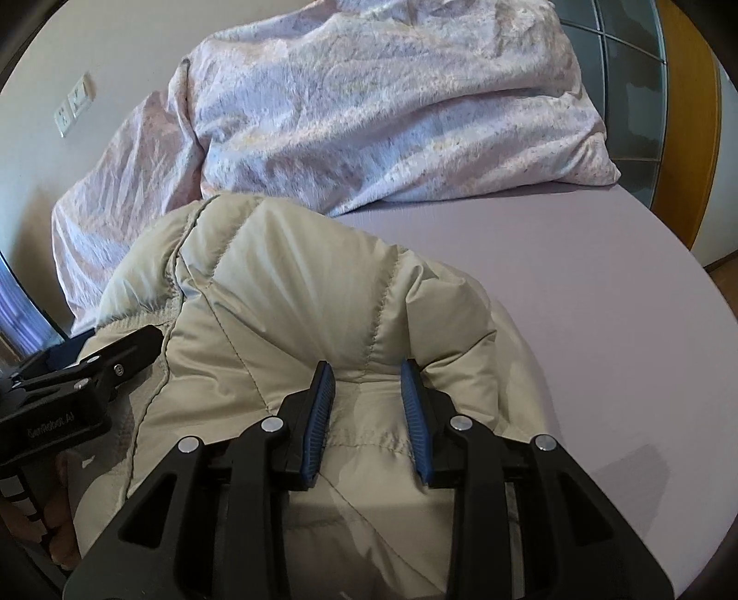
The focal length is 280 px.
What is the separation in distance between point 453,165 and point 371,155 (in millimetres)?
101

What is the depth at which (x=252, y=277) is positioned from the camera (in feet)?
0.383

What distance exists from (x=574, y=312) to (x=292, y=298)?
205mm

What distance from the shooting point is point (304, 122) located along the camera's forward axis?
0.933 ft

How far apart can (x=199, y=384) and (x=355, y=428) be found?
64 millimetres

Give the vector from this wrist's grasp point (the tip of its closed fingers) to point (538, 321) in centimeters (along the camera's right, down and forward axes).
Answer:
(12.7, -2.0, 5.7)

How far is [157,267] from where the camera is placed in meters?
0.122

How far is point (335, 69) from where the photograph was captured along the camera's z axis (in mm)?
244

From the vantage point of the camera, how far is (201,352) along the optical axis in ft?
0.337

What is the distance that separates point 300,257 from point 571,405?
0.594 ft

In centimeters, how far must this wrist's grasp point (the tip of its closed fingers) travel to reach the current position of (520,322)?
13.0

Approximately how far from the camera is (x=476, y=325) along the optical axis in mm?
112

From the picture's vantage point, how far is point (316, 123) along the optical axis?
0.282 metres

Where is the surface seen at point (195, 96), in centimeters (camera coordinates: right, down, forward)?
(-26.0, -30.6, 28.6)

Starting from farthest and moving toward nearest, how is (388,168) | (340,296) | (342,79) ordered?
(388,168) > (342,79) > (340,296)

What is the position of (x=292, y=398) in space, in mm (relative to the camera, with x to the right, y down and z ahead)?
(-26, 33, 90)

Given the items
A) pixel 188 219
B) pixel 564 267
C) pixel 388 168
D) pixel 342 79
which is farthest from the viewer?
pixel 388 168

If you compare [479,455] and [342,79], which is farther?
[342,79]

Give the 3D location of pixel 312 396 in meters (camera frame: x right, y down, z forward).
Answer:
(-0.019, 0.032, 0.090)

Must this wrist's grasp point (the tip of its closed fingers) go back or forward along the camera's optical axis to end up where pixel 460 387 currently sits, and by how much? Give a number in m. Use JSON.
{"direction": "back", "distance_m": 0.029}

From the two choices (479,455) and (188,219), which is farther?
(188,219)

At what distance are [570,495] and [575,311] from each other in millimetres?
180

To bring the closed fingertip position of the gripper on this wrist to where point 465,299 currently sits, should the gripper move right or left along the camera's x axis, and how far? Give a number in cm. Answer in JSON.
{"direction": "right", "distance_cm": 3.8}

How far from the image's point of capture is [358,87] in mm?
253

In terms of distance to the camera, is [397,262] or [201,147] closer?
[397,262]

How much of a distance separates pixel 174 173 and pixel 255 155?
6.51 inches

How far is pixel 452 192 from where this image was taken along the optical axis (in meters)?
0.310
